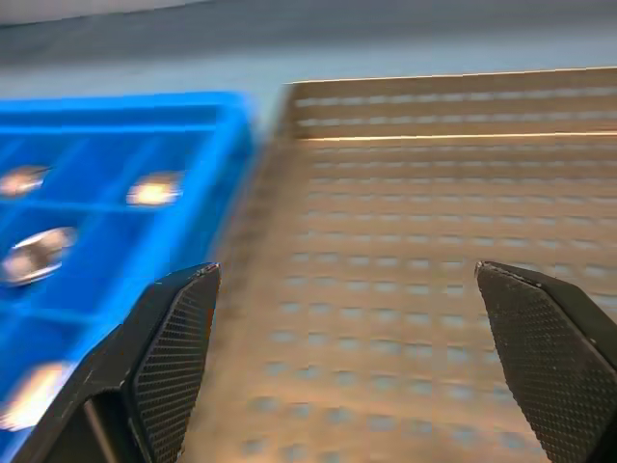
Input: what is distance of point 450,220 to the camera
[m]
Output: 0.215 m, roughly.
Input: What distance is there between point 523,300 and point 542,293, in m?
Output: About 0.006 m apart.
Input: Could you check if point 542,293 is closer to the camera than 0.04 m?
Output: Nope.
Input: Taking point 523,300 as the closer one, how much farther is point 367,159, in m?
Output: Close to 0.180 m.
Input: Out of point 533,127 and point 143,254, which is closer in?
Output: Pretty sure it's point 143,254.
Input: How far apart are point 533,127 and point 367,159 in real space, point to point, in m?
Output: Around 0.110 m.
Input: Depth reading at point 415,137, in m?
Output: Looks like 0.266 m.
